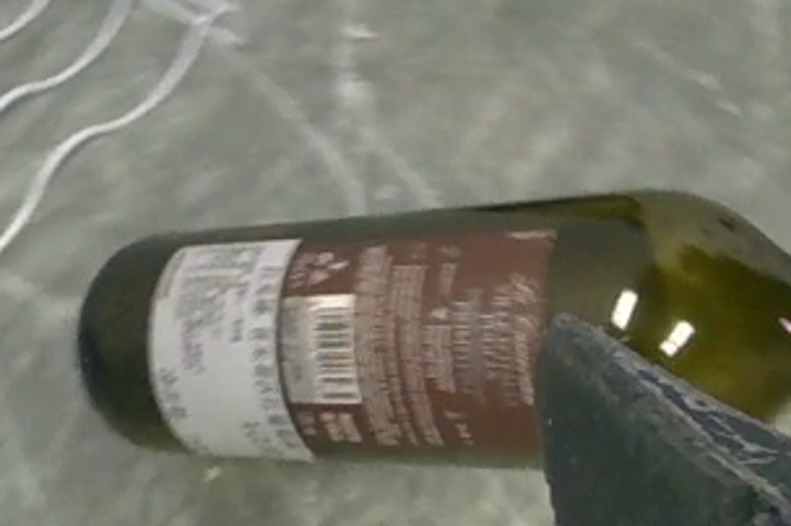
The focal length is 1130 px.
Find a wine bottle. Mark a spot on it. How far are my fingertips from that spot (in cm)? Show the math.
Where the fingertips would meet: pixel (226, 337), depth ≈ 14.9 cm
Wine bottle: pixel (326, 339), depth ≈ 27.2 cm
Forward = object depth - fingertip depth = 27.2 - 14.9 = 12.3 cm
Right of the fingertips ≈ 1.9 cm
Down from the fingertips ≈ 1.5 cm
Total distance = sqrt(forward^2 + right^2 + down^2) = sqrt(12.3^2 + 1.9^2 + 1.5^2) = 12.5 cm
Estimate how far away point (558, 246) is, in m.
0.259
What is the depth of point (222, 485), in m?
0.389
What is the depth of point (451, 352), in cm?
25.8
